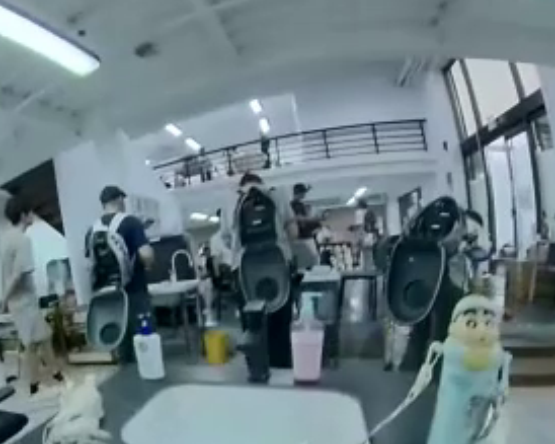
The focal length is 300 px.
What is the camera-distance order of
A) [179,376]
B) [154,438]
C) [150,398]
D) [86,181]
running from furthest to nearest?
[86,181] → [179,376] → [150,398] → [154,438]

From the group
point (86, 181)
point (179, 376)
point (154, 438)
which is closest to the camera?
point (154, 438)

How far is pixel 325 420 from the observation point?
1.737 feet

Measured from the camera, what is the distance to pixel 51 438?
30.0cm

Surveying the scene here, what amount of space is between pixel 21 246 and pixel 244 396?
2374mm

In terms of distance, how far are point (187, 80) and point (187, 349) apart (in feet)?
8.876

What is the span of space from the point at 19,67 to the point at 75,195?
1.692m

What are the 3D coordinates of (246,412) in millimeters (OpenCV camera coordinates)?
(-37, 371, 551)

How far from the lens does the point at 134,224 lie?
2.046m

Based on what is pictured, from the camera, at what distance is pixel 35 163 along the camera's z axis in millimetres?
3431

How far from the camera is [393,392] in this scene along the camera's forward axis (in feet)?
2.127

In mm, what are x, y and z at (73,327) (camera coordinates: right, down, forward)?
(-2377, 1159, 2991)

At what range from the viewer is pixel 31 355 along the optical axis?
1.896 metres

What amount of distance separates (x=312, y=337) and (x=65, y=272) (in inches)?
176.95

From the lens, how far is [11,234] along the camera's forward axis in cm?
193.4

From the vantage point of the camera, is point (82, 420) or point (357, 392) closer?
point (82, 420)

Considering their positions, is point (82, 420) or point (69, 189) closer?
point (82, 420)

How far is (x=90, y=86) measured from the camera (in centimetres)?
280.1

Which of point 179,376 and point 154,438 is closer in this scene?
point 154,438

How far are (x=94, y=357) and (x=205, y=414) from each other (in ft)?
9.650

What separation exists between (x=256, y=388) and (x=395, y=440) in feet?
1.089

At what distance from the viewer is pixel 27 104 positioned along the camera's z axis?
2.334 m

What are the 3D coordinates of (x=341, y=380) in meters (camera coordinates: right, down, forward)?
(0.175, 0.356, 0.718)
